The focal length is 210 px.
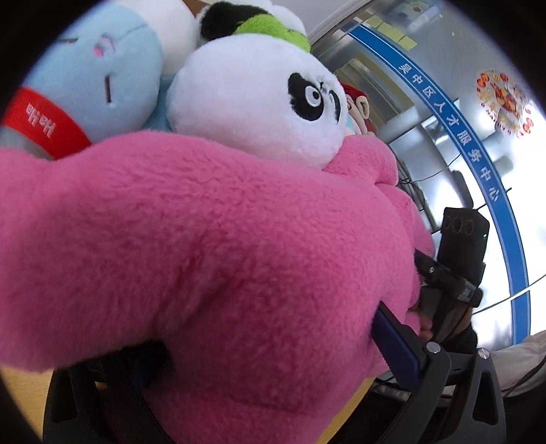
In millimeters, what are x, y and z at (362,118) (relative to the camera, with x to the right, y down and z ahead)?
(311, -366, 637)

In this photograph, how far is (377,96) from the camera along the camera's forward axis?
0.73m

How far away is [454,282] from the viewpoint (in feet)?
0.44

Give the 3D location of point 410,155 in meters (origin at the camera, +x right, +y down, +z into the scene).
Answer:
(0.539, -0.272, 0.685)

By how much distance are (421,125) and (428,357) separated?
89.3 cm

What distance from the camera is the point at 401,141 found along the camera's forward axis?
2.307 ft

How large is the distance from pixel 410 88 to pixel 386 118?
19.1cm

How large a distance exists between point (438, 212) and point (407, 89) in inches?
20.39

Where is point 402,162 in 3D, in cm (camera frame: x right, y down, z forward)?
(51.4, -24.7, 71.7)

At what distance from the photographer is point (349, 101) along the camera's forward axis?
2.023 ft

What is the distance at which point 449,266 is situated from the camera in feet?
0.61

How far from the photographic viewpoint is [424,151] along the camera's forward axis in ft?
2.09

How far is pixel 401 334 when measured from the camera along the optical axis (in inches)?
2.62

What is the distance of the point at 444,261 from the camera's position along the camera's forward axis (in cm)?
19.9

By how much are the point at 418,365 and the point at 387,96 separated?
0.98 m

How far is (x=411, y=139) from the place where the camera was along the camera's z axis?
2.198 feet
